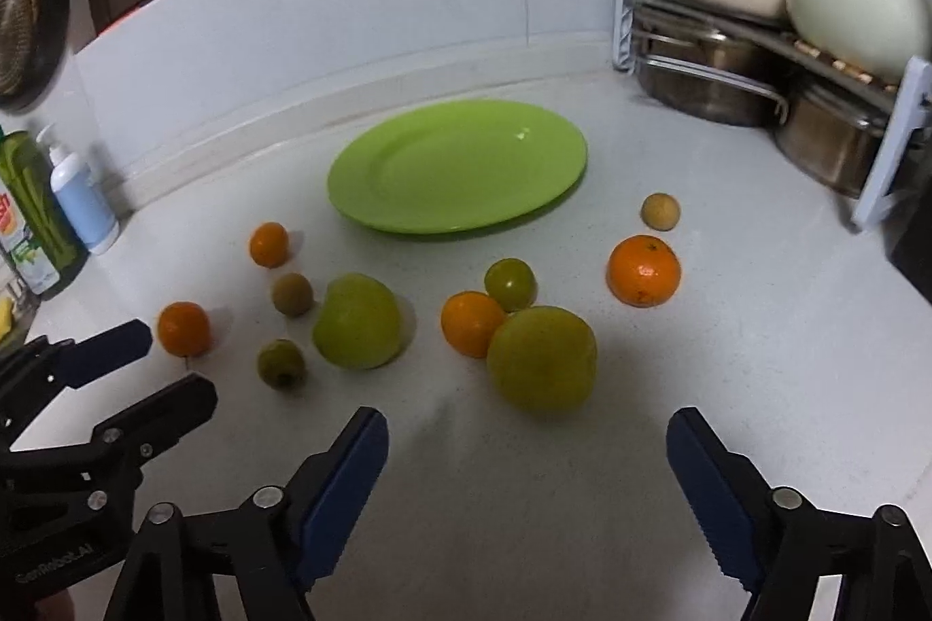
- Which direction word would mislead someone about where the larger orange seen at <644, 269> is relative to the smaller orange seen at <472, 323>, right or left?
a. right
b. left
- b. left
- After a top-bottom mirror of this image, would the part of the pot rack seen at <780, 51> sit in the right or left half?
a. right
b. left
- a. right
